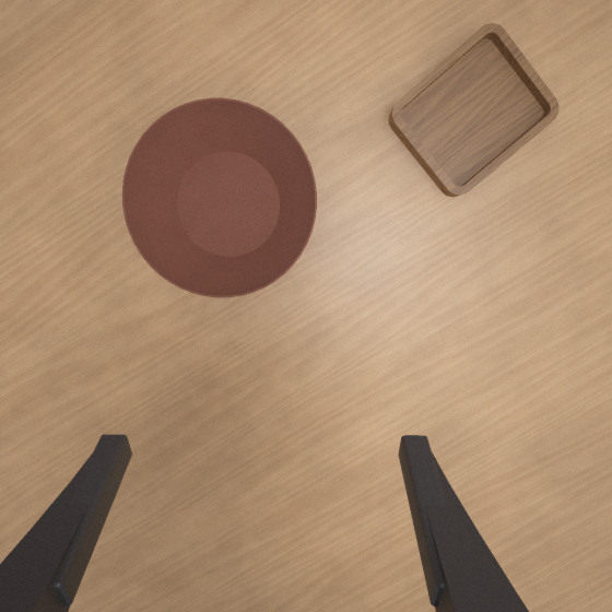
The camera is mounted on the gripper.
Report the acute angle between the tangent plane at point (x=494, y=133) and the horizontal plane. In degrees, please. around 0 deg
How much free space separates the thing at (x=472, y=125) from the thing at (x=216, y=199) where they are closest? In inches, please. around 2.5 inches
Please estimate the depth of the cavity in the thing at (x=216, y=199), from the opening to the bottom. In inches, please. around 1.2 inches
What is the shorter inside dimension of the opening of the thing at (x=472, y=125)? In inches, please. around 2.5 inches
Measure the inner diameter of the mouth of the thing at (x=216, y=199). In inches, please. around 4.7 inches
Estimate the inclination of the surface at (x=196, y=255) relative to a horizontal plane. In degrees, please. around 47 deg
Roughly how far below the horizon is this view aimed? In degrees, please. around 82 deg
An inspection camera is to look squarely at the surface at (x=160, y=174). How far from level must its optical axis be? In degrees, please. around 41 deg
